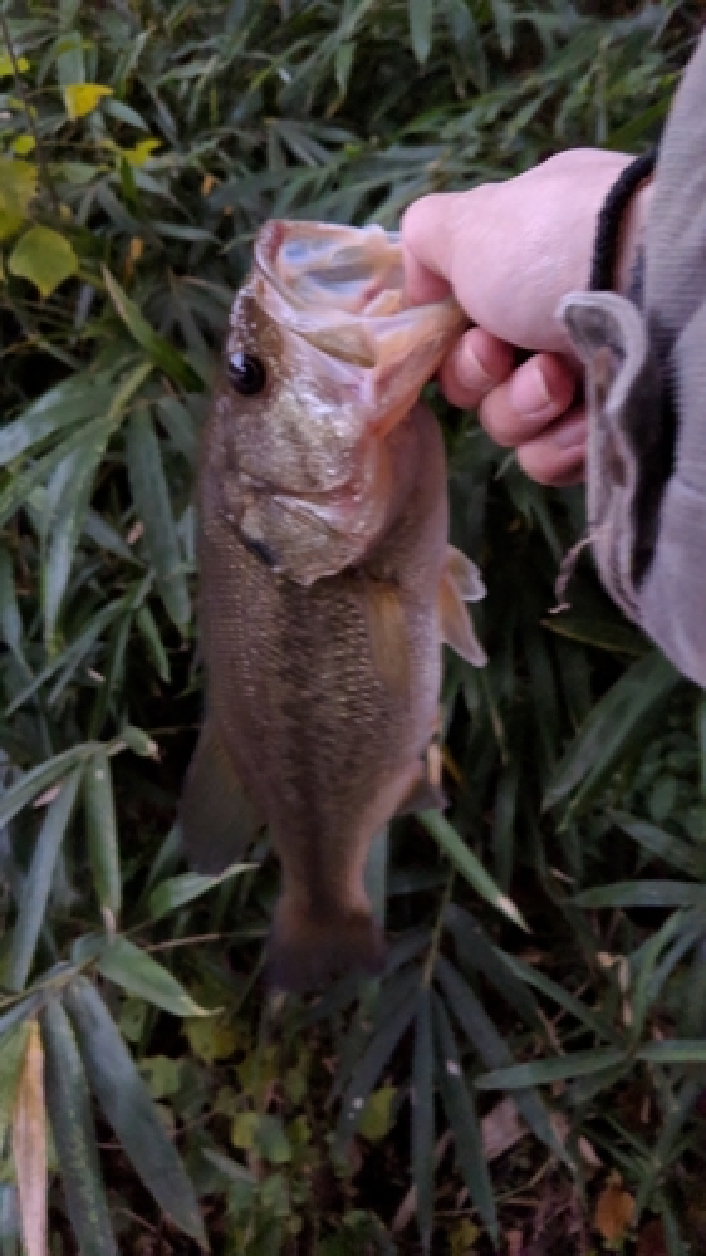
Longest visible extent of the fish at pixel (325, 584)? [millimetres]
276 millimetres
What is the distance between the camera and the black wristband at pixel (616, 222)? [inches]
15.8 inches
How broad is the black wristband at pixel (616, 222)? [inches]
0.3 inches
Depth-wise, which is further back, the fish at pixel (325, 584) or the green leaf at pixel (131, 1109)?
the green leaf
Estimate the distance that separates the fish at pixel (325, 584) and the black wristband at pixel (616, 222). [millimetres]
166 millimetres
